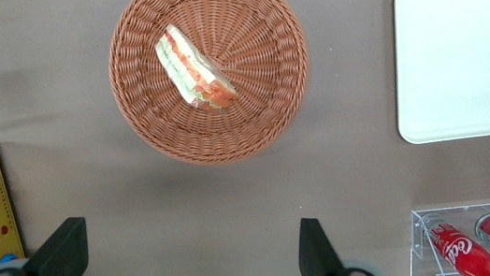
Prompt: Give the along-axis distance from the fingertip plane to the basket at 230,13. I need it in centimetres. No need to be exact.
Response: ~42 cm

Prompt: For the tool to point directly at the basket at 230,13, does it move up or down in the camera picture?
Response: up

Prompt: Lateral offset direction of the basket at 230,13 relative to the TCP: left or right?
Response: right

